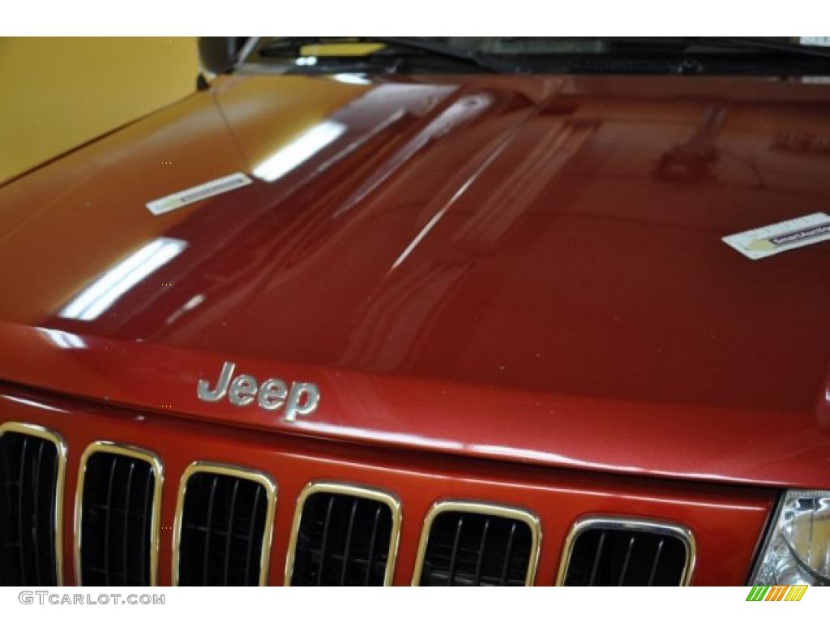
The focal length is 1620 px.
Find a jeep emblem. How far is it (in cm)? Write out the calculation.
Location: (262, 393)
Endpoints: (198, 383), (318, 402)
Apparent size = √((318 - 198)² + (402 - 383)²) = 121 px
Physical size ≈ 12.5 cm
Distance = focal length · physical size / apparent size = 1620 · 12.5 / 121 = 167.4 cm
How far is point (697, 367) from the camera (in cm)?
160.5
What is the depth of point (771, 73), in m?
2.235
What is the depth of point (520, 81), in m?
2.320
